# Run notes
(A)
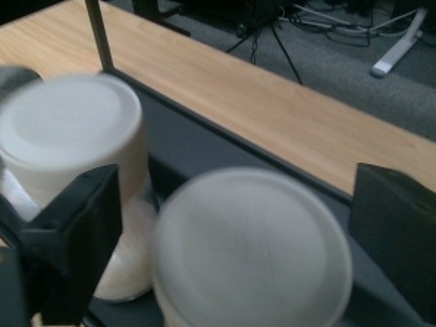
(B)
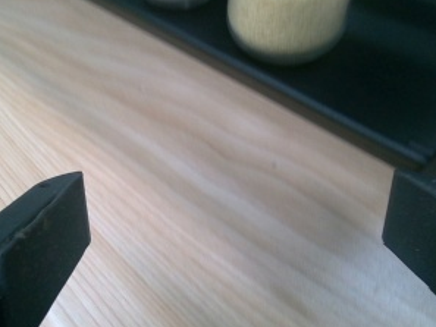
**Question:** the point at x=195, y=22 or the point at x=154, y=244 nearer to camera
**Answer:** the point at x=154, y=244

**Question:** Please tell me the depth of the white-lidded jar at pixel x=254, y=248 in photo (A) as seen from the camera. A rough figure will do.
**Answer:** 9 centimeters

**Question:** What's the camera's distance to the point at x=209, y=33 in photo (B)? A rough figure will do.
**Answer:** 21 centimeters

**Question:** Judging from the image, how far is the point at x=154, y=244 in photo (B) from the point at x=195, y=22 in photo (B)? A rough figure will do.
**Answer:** 15 centimeters

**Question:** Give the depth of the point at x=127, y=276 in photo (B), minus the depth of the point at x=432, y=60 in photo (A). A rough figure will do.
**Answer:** -157 centimeters

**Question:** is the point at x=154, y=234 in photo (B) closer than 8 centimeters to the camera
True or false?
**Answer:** false

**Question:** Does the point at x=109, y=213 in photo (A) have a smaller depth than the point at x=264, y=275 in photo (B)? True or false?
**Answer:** true

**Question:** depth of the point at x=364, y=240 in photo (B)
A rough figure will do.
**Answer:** 15 centimeters

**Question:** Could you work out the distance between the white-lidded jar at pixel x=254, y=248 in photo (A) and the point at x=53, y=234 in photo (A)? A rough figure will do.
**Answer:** 5 centimeters

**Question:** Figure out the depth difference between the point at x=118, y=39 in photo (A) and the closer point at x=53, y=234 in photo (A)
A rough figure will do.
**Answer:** 36 centimeters

